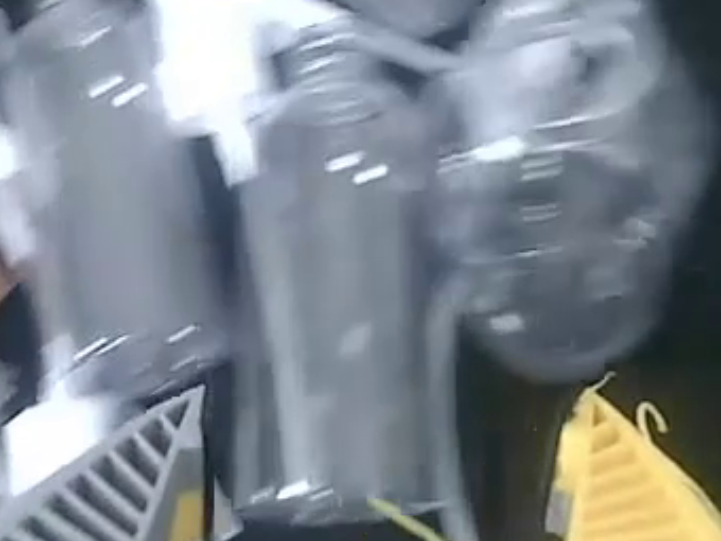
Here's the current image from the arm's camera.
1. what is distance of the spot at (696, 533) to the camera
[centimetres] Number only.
10.1
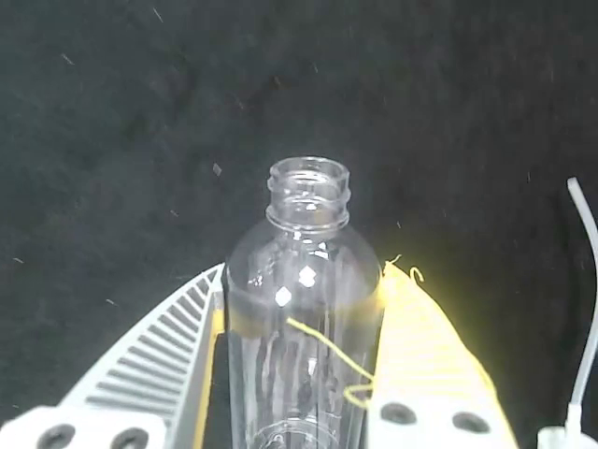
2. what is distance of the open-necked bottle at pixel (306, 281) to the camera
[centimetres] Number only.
10.9
